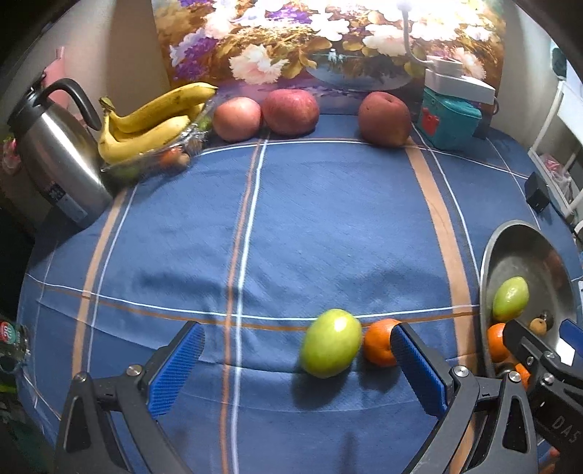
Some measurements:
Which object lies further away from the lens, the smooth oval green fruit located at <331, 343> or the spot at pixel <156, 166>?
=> the spot at pixel <156, 166>
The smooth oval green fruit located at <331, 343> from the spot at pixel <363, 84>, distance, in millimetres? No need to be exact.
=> approximately 355mm
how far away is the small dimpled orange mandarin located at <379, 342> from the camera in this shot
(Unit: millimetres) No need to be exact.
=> approximately 138mm
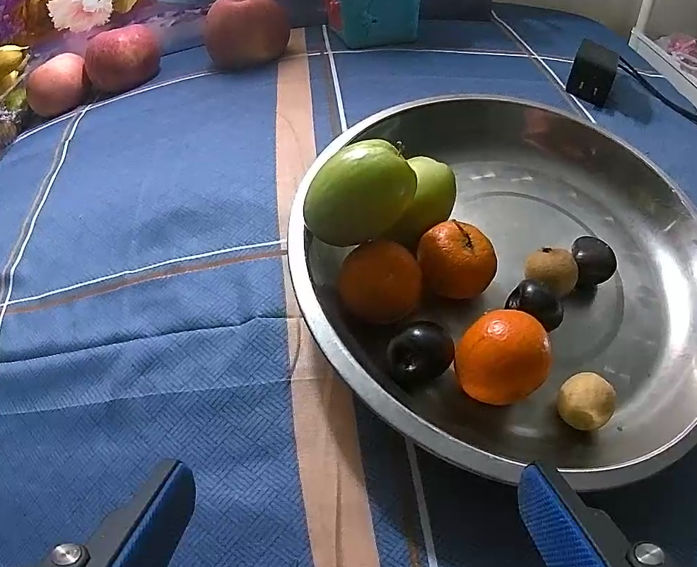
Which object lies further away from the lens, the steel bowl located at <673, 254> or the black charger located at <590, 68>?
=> the black charger
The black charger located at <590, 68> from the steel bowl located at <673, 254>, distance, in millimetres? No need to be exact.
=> approximately 188mm
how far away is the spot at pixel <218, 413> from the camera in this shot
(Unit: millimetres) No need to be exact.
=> approximately 176mm
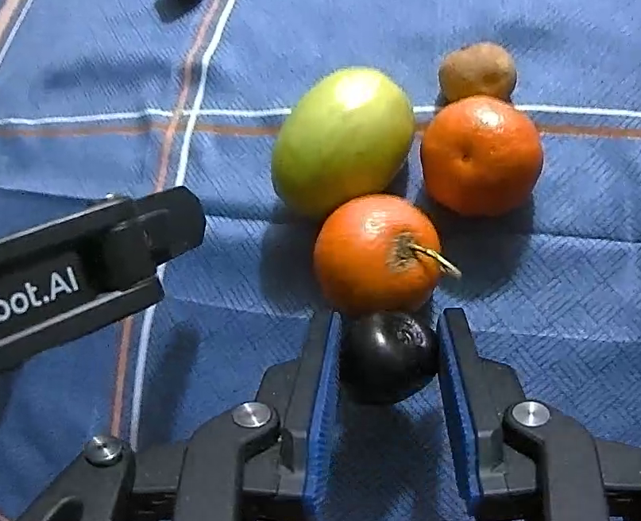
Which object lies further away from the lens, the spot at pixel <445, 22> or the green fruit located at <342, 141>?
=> the spot at pixel <445, 22>
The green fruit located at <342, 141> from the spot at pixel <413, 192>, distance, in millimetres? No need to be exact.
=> approximately 36mm
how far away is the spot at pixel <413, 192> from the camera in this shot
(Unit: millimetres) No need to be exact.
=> approximately 158mm
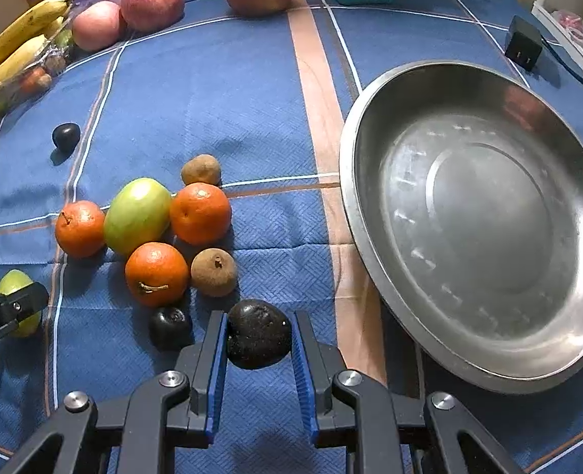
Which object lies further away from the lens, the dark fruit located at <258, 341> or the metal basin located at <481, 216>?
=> the metal basin
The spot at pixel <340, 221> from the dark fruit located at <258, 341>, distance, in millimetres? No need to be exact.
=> approximately 103mm
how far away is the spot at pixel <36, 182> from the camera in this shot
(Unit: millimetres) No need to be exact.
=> approximately 217mm
